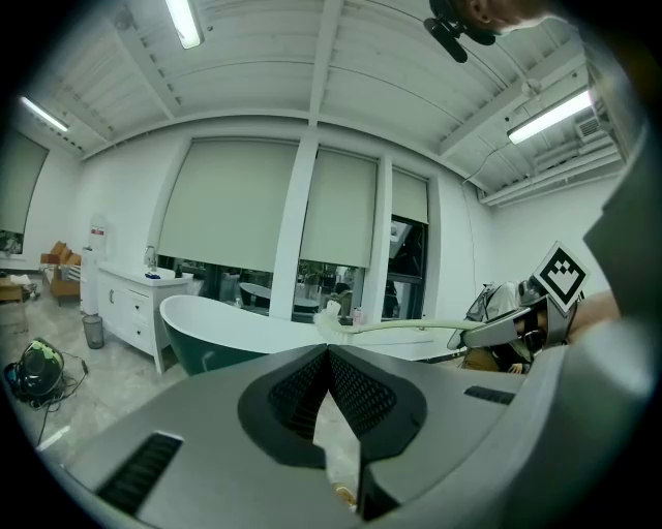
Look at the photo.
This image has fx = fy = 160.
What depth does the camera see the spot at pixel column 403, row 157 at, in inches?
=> Maybe 64.5 in.
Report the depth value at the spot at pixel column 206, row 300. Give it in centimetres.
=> The camera is 111.3 cm from the spot at pixel column 206, row 300.
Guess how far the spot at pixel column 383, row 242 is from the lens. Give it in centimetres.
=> Looks like 153.0 cm.
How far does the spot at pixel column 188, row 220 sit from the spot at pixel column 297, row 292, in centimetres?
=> It comes to 149.1 cm.
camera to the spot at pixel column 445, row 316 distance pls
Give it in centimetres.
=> 165.5 cm or so.
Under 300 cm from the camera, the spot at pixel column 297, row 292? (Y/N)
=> Y.
